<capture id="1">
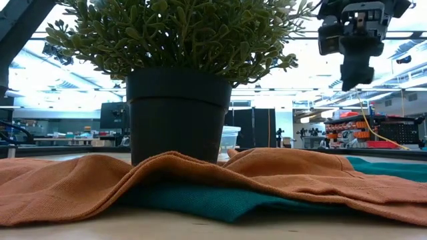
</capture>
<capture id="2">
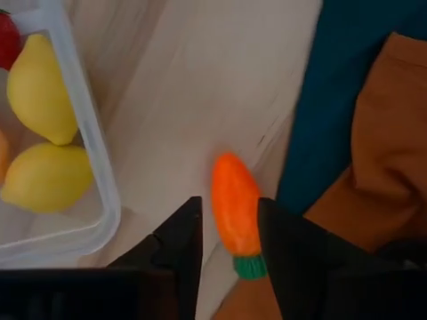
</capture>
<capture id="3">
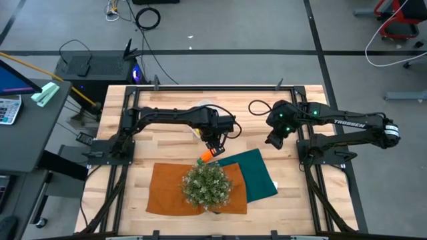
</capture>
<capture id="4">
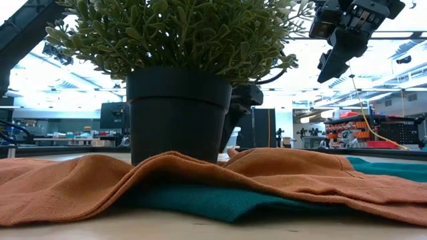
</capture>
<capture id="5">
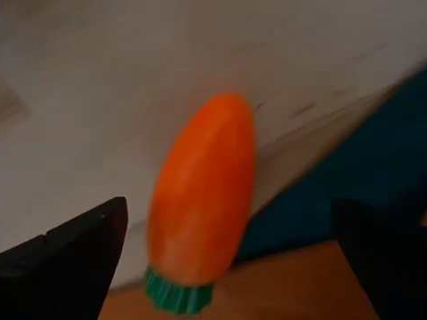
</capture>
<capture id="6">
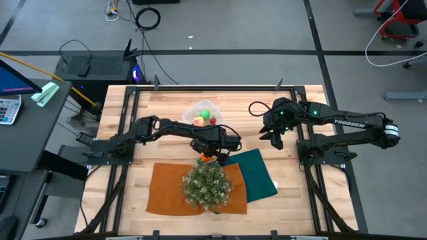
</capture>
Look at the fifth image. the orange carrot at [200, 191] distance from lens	0.094 metres.
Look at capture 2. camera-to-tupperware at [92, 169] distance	0.171 metres.
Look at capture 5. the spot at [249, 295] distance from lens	0.154 metres.
